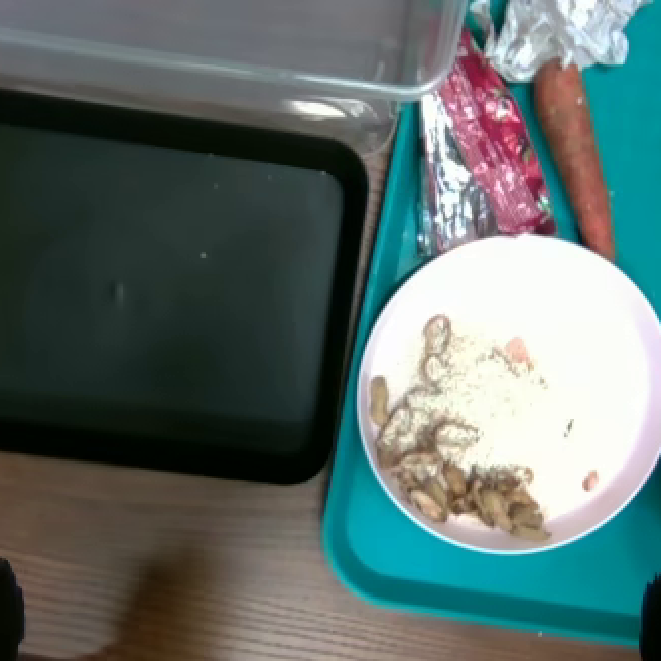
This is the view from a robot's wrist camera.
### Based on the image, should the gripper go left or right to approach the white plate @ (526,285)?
right

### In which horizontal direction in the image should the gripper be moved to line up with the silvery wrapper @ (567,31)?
right

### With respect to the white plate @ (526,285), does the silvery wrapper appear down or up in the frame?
up

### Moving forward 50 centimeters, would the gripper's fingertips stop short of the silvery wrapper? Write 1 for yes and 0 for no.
0

